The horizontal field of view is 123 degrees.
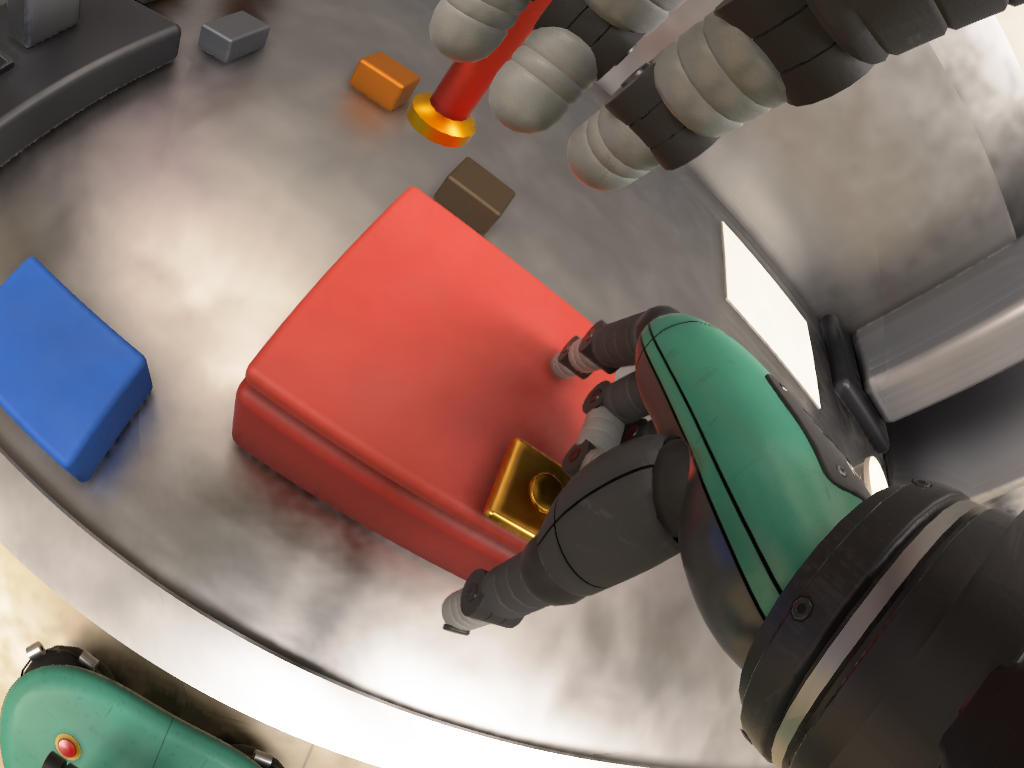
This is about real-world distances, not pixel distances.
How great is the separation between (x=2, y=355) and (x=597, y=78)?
0.23 metres

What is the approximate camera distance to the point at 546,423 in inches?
8.30

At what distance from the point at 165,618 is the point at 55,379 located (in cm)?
10.6

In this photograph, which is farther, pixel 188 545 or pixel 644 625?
pixel 644 625

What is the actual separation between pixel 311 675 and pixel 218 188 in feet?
0.90

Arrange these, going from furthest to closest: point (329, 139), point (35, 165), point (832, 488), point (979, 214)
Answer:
point (979, 214) > point (329, 139) > point (35, 165) > point (832, 488)

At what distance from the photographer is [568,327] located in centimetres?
24.5

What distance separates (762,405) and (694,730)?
0.33 m

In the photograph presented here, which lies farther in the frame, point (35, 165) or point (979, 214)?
point (979, 214)

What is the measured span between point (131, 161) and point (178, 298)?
113 millimetres

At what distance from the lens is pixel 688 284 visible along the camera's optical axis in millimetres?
522

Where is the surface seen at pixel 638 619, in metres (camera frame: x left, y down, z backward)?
(-0.087, 0.162, -0.292)

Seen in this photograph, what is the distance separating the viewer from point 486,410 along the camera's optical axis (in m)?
0.20

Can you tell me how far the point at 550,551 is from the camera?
112 millimetres

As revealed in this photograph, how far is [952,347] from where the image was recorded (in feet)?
1.91

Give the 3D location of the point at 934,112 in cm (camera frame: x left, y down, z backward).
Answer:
(-68.1, -43.8, -45.9)

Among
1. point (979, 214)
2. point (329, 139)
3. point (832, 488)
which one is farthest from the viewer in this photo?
point (979, 214)

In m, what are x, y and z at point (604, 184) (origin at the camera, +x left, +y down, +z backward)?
(-0.016, -0.034, -0.076)

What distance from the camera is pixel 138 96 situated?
0.22m

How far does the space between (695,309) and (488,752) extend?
0.47 m

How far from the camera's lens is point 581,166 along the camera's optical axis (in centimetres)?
7.5

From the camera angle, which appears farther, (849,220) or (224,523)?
(849,220)

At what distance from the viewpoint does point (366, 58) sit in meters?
0.32
